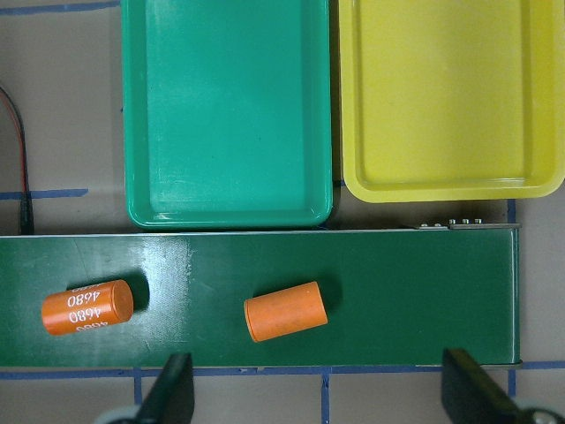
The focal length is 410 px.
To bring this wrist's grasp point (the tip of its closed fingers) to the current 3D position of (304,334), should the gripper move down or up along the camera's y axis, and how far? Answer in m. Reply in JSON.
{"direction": "down", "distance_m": 0.079}

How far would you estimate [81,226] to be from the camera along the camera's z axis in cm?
53.2

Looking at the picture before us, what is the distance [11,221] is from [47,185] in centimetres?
6.9

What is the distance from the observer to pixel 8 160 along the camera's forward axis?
0.532 meters

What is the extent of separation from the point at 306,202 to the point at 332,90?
5.65 inches

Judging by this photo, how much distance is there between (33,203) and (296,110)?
360 millimetres

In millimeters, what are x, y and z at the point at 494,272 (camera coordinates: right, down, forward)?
(231, 66, 450)

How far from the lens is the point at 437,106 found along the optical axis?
511 millimetres

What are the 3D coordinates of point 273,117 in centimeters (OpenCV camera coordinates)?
(-1.4, -11.8, 51.7)

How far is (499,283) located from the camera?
450 mm

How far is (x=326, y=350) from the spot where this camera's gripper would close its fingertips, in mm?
315

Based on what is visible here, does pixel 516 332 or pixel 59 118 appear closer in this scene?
pixel 516 332

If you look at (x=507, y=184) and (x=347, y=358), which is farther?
(x=507, y=184)

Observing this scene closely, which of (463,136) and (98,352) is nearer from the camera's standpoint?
(98,352)

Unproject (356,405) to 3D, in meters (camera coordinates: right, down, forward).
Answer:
(0.092, 0.247, 0.526)

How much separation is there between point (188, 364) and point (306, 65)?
1.455 ft

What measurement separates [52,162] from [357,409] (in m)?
0.505

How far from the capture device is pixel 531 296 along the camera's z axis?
1.693ft

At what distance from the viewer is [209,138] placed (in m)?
0.521

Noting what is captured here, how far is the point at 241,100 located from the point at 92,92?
0.193 meters

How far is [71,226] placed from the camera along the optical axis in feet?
1.748

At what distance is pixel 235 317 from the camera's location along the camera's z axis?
461mm

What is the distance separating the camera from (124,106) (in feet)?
1.646

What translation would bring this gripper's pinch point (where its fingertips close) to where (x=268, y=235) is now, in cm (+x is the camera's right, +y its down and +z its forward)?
(-2.9, -3.2, 29.6)

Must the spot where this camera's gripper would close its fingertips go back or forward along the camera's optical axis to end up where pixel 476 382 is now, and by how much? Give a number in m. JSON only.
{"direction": "back", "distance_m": 0.040}
